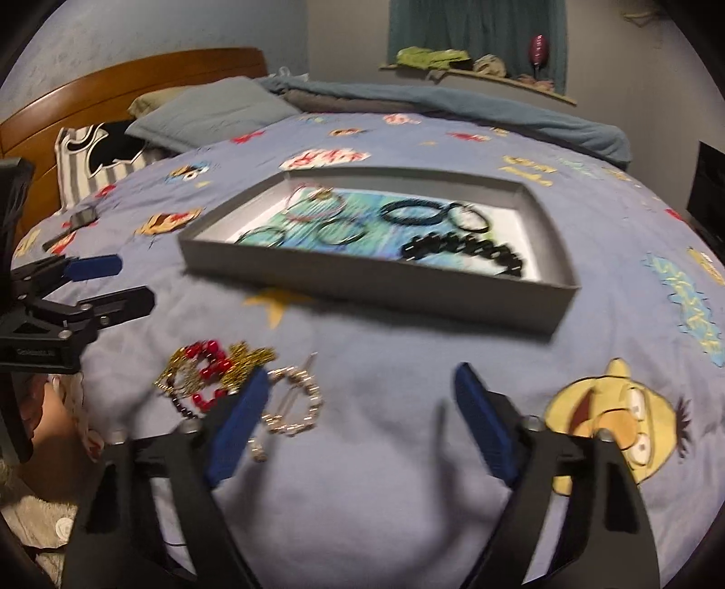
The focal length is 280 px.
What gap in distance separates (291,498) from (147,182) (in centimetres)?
72.3

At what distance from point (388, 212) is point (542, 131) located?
1065 mm

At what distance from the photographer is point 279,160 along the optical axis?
478mm

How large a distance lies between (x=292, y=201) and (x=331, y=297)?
0.19m

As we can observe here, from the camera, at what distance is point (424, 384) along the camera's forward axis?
0.447ft

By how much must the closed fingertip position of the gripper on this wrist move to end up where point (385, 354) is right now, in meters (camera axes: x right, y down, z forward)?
(0.014, -0.005, 0.021)

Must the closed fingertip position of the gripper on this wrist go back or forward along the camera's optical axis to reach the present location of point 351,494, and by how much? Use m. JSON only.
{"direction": "back", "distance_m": 0.019}

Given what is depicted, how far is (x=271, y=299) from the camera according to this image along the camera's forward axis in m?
0.19

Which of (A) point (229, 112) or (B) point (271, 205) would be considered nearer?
(B) point (271, 205)

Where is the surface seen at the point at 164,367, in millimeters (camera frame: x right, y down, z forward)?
(-142, 51, 163)

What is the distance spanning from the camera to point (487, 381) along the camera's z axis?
0.425ft

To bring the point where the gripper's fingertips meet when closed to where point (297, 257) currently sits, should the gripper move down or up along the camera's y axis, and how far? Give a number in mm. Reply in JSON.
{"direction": "up", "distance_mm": 60}

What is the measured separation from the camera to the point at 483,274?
0.13m

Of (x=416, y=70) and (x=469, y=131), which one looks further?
(x=416, y=70)

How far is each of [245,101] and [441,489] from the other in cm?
129.0

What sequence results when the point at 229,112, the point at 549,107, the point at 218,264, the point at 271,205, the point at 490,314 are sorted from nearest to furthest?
1. the point at 490,314
2. the point at 218,264
3. the point at 271,205
4. the point at 229,112
5. the point at 549,107

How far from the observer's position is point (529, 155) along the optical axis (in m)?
0.55

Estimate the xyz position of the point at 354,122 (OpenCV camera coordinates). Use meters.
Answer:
(-0.014, -0.592, 0.809)

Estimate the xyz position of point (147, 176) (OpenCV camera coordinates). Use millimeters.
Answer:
(-563, -325, 533)

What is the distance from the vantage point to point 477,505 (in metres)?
0.10

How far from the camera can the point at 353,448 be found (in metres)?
0.13

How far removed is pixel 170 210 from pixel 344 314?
36.7 cm

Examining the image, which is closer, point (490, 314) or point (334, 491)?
point (334, 491)

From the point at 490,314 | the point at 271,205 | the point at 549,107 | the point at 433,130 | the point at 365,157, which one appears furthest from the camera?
the point at 549,107

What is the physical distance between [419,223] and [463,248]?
0.06 meters

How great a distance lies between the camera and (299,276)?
0.17m

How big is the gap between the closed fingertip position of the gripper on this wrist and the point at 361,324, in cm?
4.2
